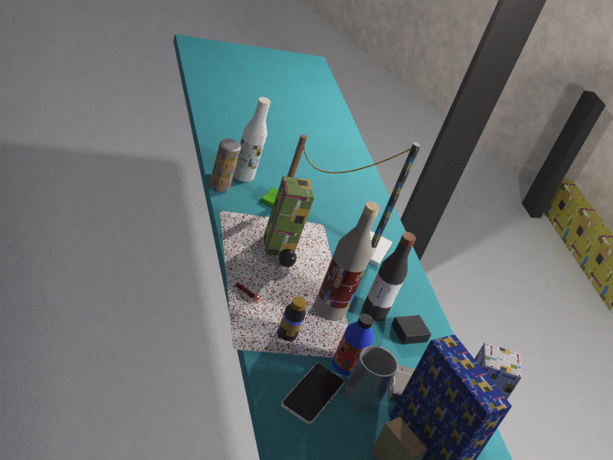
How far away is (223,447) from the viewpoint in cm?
260.0

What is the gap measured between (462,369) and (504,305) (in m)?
2.153

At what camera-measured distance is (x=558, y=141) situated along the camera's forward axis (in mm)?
4019

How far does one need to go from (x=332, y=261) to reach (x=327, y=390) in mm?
278

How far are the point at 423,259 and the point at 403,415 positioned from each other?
2.070 metres

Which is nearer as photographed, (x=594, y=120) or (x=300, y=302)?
(x=300, y=302)

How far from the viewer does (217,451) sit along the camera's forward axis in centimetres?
258.3

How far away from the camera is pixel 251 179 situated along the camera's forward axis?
85.21 inches

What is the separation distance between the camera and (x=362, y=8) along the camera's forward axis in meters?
5.105

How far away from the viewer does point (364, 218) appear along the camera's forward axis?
5.562ft

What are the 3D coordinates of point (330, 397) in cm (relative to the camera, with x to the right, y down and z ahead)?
(4.8, 33.5, 165.4)

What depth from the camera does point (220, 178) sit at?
2.061m

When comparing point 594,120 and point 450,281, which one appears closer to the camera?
point 450,281

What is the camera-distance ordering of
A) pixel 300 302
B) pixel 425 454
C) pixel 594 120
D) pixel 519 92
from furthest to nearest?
pixel 519 92
pixel 594 120
pixel 300 302
pixel 425 454

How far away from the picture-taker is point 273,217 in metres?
1.925

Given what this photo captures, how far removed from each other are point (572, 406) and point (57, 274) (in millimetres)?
2007

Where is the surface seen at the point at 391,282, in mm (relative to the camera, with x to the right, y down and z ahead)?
(185, 115, 1809)
